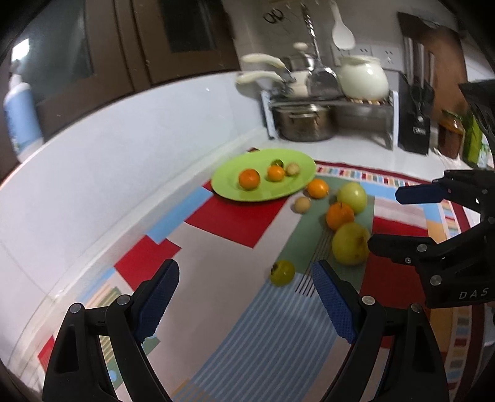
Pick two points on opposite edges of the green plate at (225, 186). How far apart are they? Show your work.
True size ≈ 21.8 cm
Edge pixels: (211, 184), (315, 166)
Size in the image = √((315 − 211)² + (184 − 166)²) = 106 px
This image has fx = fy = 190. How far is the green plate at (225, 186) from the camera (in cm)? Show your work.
Distance from the camera = focal length × true size / size in the image = 190 × 21.8 / 106 = 39.1 cm
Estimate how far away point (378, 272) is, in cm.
17.5
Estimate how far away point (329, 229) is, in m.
0.249
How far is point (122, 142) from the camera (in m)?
0.260
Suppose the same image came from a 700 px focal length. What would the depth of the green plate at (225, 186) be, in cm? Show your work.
Distance from the camera = focal length × true size / size in the image = 700 × 21.8 / 106 = 144.0 cm
